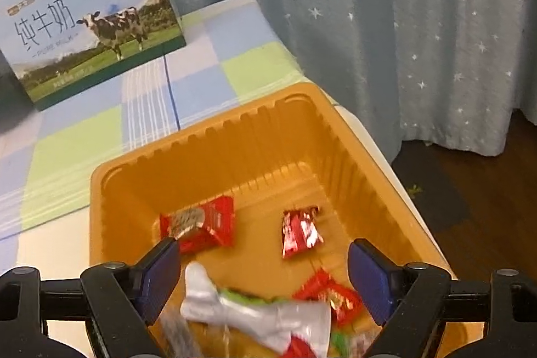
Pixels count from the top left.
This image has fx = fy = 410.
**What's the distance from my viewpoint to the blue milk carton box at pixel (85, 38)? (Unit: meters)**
I'd say 0.554 meters.

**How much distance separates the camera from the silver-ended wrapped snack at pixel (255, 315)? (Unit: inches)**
Maybe 9.9 inches.

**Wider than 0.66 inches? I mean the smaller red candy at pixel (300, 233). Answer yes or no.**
Yes

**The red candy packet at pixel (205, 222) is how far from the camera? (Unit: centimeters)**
I'd estimate 31.7 centimeters.

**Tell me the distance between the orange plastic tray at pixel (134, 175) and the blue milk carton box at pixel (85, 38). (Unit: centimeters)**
About 31.9 centimeters apart.

